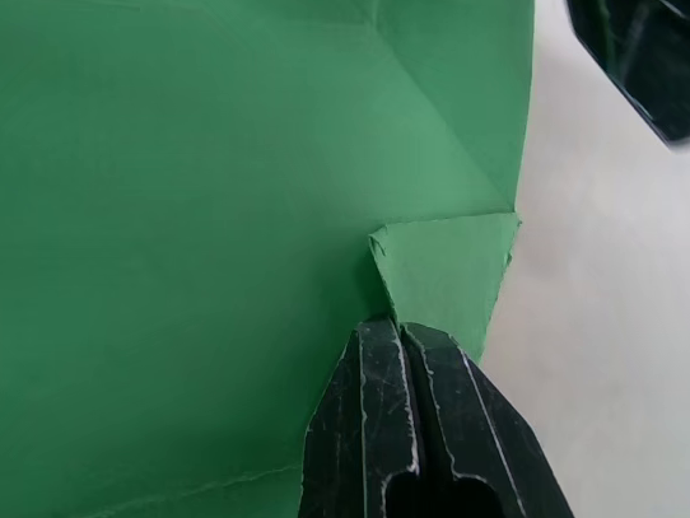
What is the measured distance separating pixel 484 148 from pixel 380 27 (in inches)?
1.88

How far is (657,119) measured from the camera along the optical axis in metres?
0.093

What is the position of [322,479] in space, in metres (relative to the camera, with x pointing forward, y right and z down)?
(0.059, -0.003, 0.027)

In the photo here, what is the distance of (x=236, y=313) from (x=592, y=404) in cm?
10.6

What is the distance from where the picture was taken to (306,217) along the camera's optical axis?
0.108 meters

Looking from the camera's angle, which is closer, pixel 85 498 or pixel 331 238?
pixel 85 498

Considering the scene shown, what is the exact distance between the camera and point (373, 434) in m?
0.062

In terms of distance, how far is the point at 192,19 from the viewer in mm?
120

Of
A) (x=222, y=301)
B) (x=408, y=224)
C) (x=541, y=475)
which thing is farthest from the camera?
(x=408, y=224)

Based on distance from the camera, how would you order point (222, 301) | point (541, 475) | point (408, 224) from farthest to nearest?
point (408, 224) > point (222, 301) > point (541, 475)

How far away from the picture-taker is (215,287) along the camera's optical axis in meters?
0.093

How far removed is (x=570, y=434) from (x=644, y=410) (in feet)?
0.132

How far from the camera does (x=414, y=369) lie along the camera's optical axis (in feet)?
0.245

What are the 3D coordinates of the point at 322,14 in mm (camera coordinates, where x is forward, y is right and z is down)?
(143, -6, -69)

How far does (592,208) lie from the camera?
0.597ft

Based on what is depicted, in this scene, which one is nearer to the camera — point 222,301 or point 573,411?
point 222,301

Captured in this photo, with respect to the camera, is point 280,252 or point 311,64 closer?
point 280,252

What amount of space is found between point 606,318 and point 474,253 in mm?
63

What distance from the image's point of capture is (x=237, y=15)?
0.417 ft

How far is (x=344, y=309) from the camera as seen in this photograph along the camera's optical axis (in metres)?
0.103

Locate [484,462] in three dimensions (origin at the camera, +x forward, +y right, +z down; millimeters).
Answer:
(59, 17, 25)

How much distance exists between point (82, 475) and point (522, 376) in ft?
0.328
